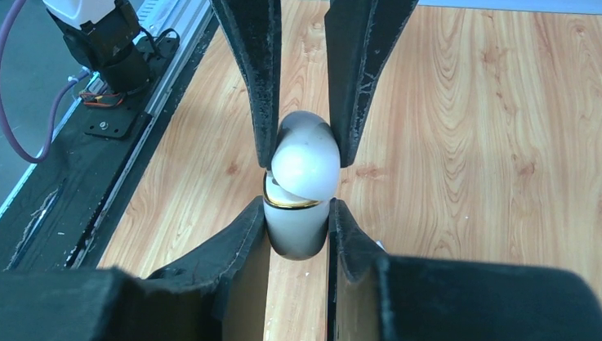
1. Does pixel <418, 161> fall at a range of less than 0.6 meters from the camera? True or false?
True
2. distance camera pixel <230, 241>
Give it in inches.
3.8 inches
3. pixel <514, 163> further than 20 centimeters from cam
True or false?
True
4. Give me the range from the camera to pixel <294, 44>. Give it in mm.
548 millimeters
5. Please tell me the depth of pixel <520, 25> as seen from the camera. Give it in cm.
51.6 centimeters
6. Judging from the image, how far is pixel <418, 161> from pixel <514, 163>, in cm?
11.0 centimeters
